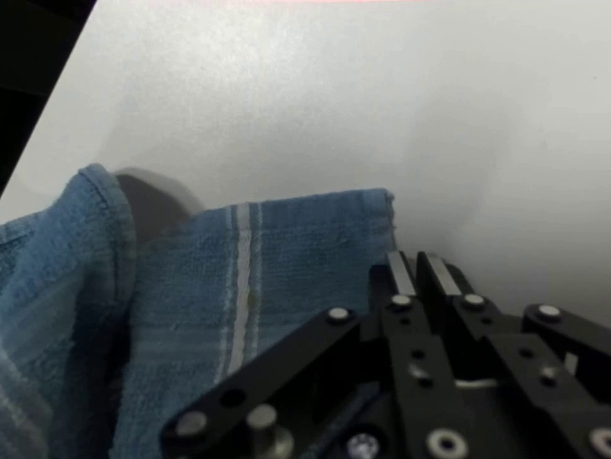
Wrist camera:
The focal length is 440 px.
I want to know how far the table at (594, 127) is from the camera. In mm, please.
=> 159 mm
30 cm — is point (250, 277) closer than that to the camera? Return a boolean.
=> true
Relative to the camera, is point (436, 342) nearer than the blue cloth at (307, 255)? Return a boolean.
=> true
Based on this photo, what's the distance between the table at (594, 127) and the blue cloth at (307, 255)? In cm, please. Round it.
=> 12 cm
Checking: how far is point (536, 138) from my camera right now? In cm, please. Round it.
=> 16 cm
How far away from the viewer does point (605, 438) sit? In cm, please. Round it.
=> 7 cm
